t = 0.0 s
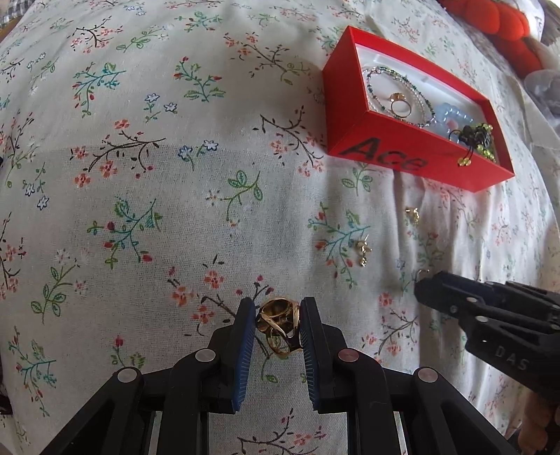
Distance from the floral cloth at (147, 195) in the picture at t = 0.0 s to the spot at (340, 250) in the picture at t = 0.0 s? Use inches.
From the spot at (340, 250) in the picture at t = 0.0 s to the floral cloth at (147, 195) in the picture at t = 0.0 s it is 4.9 inches.
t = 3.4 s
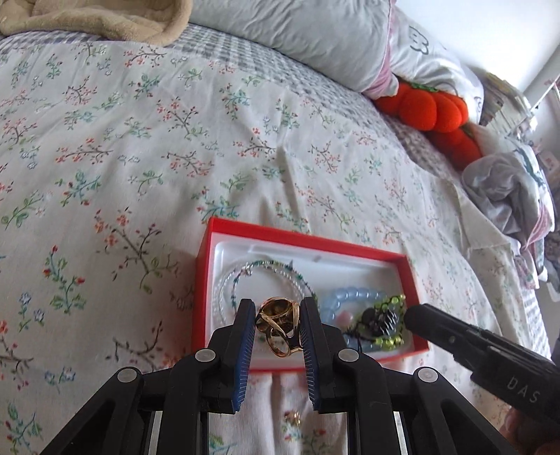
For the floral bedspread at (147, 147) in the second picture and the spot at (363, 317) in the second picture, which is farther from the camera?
Between the floral bedspread at (147, 147) in the second picture and the spot at (363, 317) in the second picture, the one lying at greater depth is the floral bedspread at (147, 147) in the second picture.
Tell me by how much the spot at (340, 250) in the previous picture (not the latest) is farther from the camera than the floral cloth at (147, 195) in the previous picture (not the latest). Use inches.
The spot at (340, 250) in the previous picture (not the latest) is farther from the camera than the floral cloth at (147, 195) in the previous picture (not the latest) by 1.3 inches.
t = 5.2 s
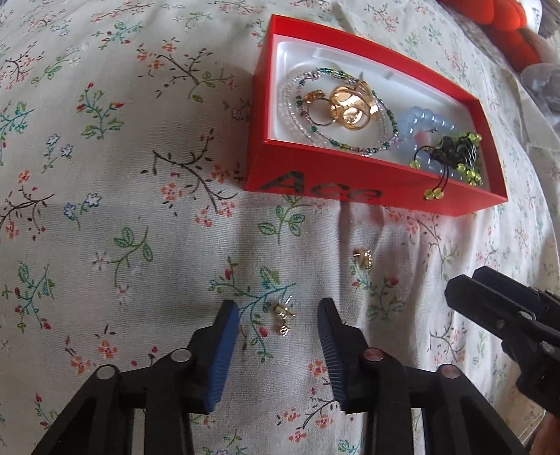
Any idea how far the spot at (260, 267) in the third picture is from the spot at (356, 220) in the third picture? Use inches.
As the crow flies, the spot at (260, 267) in the third picture to the spot at (356, 220) in the third picture is 2.7 inches.
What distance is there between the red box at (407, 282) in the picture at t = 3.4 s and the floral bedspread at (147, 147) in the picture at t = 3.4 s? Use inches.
From the red box at (407, 282) in the picture at t = 3.4 s to the floral bedspread at (147, 147) in the picture at t = 3.4 s it is 11.8 inches.
